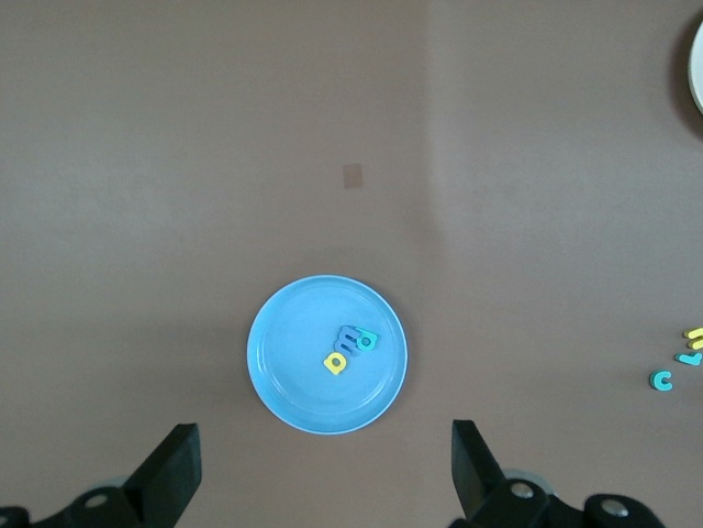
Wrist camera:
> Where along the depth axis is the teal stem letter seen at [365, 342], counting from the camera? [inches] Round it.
21
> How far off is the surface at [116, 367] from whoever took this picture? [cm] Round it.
56
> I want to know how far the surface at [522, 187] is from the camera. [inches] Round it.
21
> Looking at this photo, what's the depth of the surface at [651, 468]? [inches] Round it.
21
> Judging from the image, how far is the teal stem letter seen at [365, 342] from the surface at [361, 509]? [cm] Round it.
22
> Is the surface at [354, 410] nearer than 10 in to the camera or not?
no
